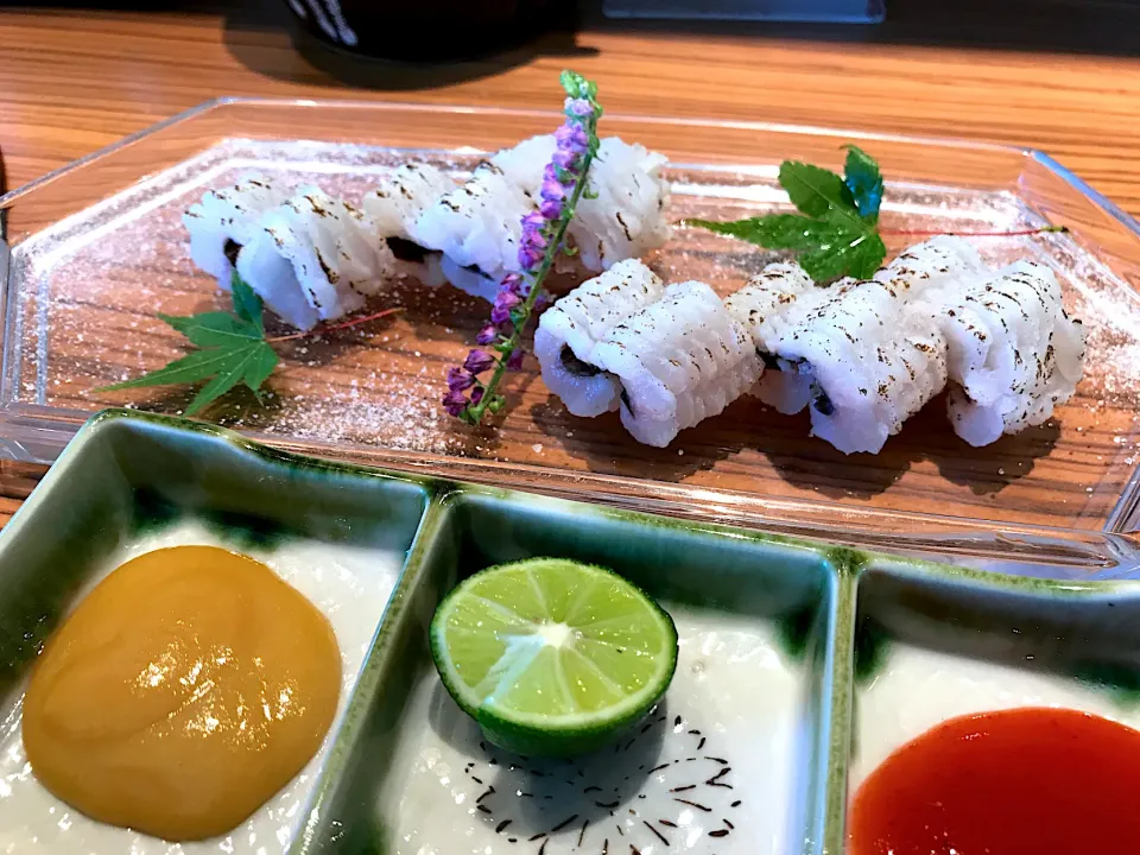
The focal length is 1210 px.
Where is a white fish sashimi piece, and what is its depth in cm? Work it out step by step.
Pixel: (865, 362)
Endpoints: (859, 283), (872, 453)
Size in the image = sqrt((872 - 859)**2 + (453 - 283)**2) = 170 px
Physical size ~ 3.5 cm
Distance from the camera = focal length * physical size / size in the image = 1210 * 3.5 / 170 = 24.9 cm
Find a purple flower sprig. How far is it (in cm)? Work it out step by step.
Pixel: (531, 259)
Endpoints: (467, 420), (595, 86)
Size in the image = sqrt((595 - 467)**2 + (420 - 86)**2) = 358 px
Physical size ~ 7.8 cm
Distance from the camera = focal length * physical size / size in the image = 1210 * 7.8 / 358 = 26.4 cm
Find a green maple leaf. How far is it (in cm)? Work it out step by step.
Pixel: (822, 220)
Endpoints: (691, 225), (876, 213)
Size in the image = sqrt((876 - 691)**2 + (225 - 213)**2) = 185 px
Physical size ~ 4.5 cm
Distance from the camera = focal length * physical size / size in the image = 1210 * 4.5 / 185 = 29.4 cm
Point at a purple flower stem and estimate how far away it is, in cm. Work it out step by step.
Pixel: (545, 263)
Endpoints: (476, 424), (595, 89)
Size in the image = sqrt((595 - 476)**2 + (424 - 89)**2) = 356 px
Physical size ~ 7.7 cm
Distance from the camera = focal length * physical size / size in the image = 1210 * 7.7 / 356 = 26.2 cm
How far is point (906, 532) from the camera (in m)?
0.236
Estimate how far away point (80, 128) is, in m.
0.359
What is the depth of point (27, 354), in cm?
28.0
